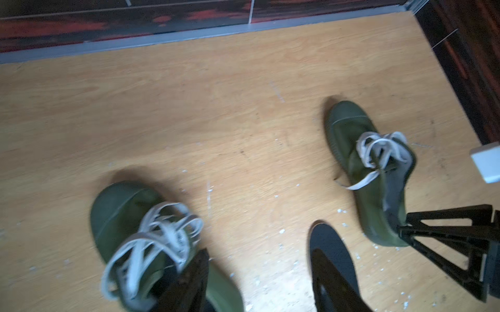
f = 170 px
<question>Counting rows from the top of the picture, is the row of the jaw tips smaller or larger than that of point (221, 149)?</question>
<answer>Larger.</answer>
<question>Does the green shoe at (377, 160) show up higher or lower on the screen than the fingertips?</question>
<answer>Higher.</answer>
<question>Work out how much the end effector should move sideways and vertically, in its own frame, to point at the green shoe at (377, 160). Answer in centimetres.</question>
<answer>Right by 18.3 cm / down by 3.4 cm.</answer>
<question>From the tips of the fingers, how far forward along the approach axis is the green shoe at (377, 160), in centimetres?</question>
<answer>16.7 cm.</answer>
